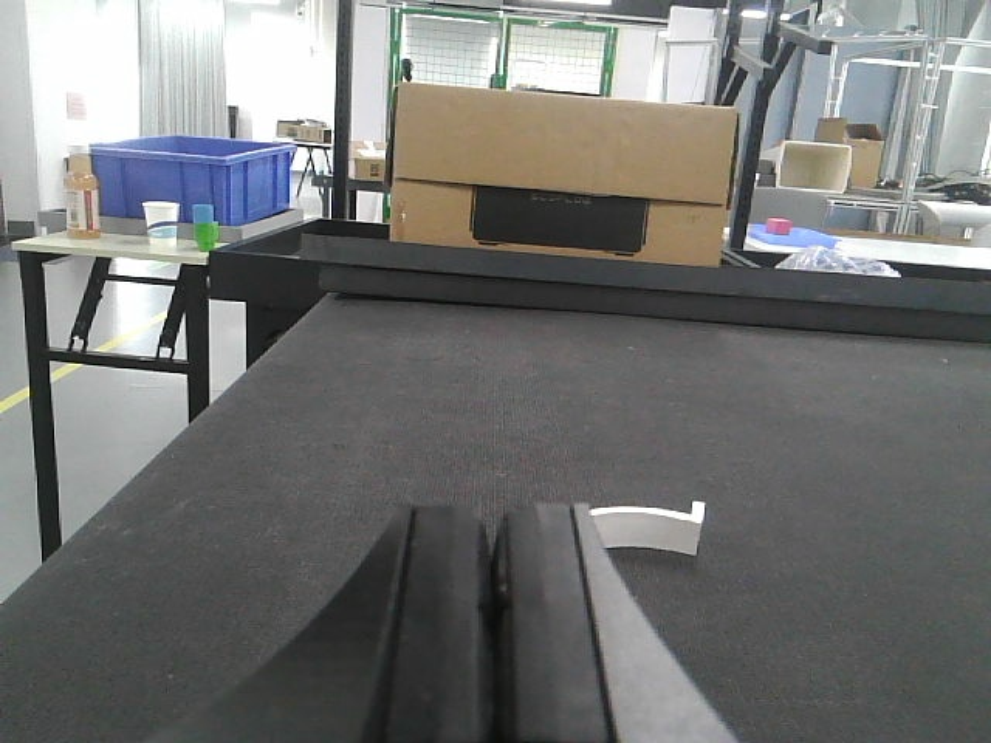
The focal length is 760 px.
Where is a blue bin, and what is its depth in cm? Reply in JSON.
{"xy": [194, 177], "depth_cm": 152.5}
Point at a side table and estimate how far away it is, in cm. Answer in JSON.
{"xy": [62, 242], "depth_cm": 142.9}
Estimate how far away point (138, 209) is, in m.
1.535
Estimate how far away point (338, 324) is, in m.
0.902
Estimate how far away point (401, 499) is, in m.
0.499
